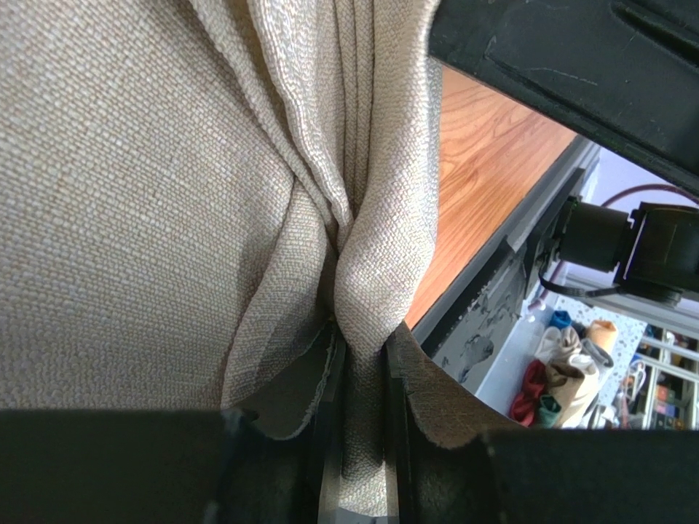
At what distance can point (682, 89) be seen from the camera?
3.80 inches

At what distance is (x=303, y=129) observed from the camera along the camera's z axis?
105 mm

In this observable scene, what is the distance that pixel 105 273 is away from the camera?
77 mm

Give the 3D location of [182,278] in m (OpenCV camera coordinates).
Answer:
(-0.032, 0.003, 0.093)

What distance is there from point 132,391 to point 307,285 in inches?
2.04

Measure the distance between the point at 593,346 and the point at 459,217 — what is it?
0.641 meters

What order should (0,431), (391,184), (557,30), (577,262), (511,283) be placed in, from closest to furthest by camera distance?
(0,431) < (557,30) < (391,184) < (511,283) < (577,262)

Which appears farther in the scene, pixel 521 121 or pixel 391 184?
pixel 521 121

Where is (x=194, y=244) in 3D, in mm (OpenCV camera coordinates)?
(-30, -3, 93)

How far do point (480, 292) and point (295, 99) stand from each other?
0.242 m

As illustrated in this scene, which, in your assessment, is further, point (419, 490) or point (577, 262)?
point (577, 262)

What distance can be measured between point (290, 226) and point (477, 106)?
0.420 ft

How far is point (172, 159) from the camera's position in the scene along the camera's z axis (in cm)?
8.2

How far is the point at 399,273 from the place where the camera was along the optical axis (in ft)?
0.412

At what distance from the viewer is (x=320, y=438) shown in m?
0.066

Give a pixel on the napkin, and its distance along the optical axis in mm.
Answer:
[92,196], 71 mm

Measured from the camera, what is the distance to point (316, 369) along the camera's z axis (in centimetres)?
9.8

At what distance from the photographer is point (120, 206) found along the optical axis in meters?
0.076
